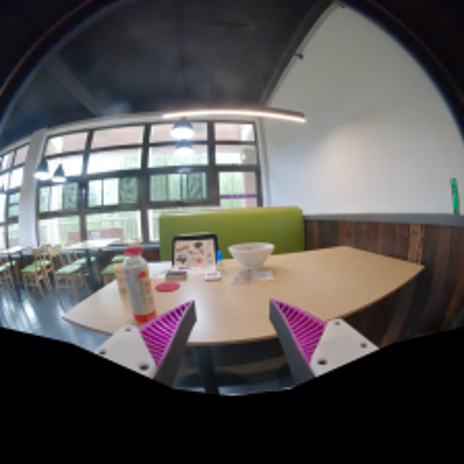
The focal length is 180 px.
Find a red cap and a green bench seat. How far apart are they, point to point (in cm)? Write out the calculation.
Red cap: at (133, 251), depth ~ 35.0 cm
Green bench seat: at (233, 224), depth ~ 152.3 cm
Offset across the image ~ 23.6 cm
Depth offset = 152.3 - 35.0 = 117.3 cm
Straight-line distance = sqrt(offset across the image**2 + depth offset**2) = sqrt(23.6**2 + 117.3**2) = 119.7 cm
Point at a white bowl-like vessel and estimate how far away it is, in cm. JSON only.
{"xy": [251, 259], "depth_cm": 71.7}
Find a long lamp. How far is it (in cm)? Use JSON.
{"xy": [247, 112], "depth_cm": 118.2}
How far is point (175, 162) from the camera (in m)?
3.116
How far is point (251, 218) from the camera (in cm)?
153.7
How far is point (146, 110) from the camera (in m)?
2.700
